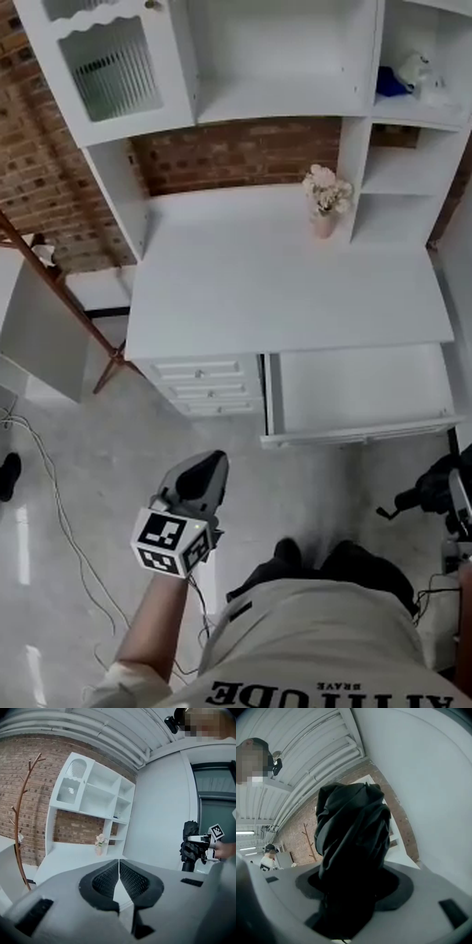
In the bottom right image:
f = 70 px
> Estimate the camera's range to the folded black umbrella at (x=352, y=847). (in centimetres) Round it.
6 centimetres.
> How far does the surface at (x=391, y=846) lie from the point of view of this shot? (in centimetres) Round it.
100 centimetres.
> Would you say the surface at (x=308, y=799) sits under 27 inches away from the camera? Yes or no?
No.
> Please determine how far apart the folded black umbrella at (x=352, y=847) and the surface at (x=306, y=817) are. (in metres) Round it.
1.91 metres.
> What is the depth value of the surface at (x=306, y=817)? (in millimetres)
1547 millimetres.
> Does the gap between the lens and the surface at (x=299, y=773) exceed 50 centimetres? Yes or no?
Yes.
